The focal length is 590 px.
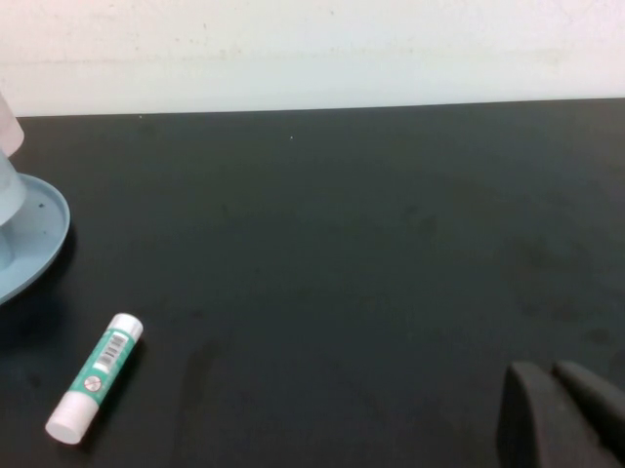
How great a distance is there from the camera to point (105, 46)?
54.7 cm

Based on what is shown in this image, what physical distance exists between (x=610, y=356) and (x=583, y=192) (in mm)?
172

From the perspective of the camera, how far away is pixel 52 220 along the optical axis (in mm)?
449

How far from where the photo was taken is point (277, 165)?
516mm

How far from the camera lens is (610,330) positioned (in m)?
0.377

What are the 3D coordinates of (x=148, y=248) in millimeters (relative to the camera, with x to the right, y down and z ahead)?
(-114, 5, 433)

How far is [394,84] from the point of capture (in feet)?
1.931

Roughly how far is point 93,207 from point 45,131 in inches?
5.37

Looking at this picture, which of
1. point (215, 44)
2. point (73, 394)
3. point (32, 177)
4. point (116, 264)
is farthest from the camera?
point (215, 44)

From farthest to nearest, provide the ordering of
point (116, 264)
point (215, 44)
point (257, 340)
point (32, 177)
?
point (215, 44), point (32, 177), point (116, 264), point (257, 340)

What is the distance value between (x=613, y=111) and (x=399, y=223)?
11.50 inches

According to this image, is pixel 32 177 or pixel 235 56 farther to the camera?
pixel 235 56

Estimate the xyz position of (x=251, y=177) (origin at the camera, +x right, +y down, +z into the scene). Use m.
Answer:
(-0.046, -0.054, 0.501)

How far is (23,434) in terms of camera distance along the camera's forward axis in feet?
1.051

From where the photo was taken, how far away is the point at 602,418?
0.090m

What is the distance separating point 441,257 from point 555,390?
334 mm

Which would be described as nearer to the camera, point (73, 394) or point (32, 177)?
point (73, 394)

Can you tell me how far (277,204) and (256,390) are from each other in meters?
0.176

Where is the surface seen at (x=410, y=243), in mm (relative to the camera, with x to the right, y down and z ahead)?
(79, 1, 439)

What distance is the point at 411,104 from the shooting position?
60.3cm

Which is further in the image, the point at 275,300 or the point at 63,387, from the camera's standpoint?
the point at 275,300

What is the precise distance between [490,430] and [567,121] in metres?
0.365

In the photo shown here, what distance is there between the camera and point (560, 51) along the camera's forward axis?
1.890 feet
